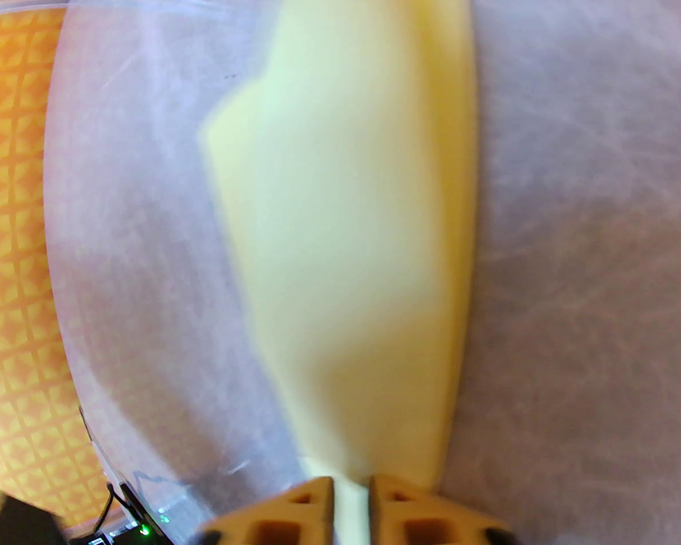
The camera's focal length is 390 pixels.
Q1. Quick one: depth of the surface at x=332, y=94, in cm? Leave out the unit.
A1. 7

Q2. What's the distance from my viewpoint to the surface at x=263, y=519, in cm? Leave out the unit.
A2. 7

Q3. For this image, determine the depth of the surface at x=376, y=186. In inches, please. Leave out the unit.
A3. 3

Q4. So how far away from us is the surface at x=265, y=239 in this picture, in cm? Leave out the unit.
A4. 10

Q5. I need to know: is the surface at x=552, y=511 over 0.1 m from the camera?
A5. no

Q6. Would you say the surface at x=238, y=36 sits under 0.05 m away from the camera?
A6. no

